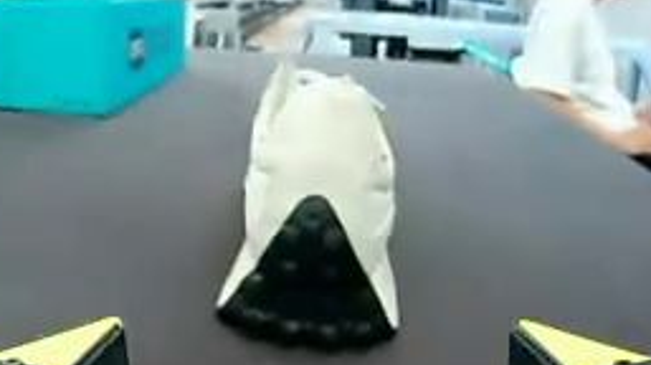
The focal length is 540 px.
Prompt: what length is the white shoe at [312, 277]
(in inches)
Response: About 5.0 inches, I think.

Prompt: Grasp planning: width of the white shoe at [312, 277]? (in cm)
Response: I'd say 7.0 centimetres.

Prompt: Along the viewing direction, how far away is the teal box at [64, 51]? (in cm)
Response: About 59.1 centimetres.

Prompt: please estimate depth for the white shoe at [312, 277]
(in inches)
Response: Roughly 9.3 inches from the viewpoint.

